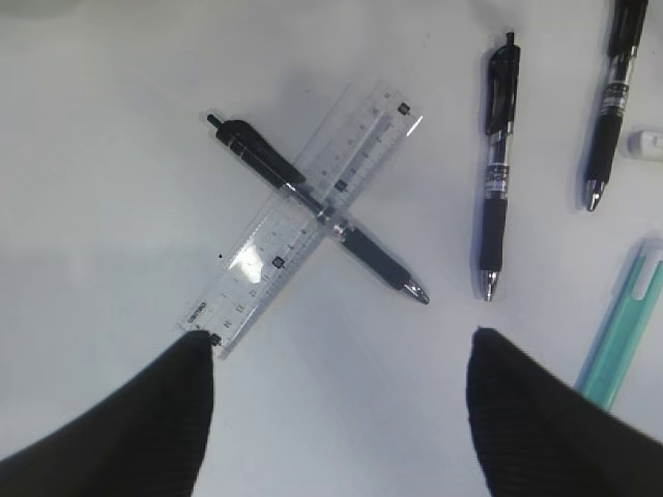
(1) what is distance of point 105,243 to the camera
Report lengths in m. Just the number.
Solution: 0.256
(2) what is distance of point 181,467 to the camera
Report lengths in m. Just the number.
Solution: 0.098
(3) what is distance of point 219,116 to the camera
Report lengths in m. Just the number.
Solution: 0.267
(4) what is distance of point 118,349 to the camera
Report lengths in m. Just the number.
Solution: 0.252
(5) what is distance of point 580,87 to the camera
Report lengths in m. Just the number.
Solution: 0.290
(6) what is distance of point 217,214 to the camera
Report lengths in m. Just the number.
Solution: 0.263
